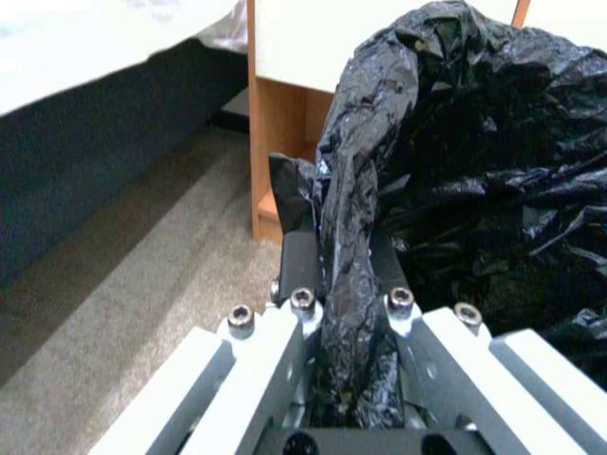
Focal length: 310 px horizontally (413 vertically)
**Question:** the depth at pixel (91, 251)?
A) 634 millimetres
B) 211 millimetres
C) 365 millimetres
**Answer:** A) 634 millimetres

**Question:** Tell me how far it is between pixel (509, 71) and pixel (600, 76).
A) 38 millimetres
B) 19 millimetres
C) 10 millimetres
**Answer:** A) 38 millimetres

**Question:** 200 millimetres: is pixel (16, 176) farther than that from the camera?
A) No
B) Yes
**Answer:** B) Yes

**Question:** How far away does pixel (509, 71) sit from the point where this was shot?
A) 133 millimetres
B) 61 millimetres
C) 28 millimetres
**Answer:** A) 133 millimetres

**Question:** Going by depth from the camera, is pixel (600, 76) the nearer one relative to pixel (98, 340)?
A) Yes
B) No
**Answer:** A) Yes

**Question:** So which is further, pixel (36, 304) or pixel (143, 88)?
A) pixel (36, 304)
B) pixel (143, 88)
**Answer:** A) pixel (36, 304)

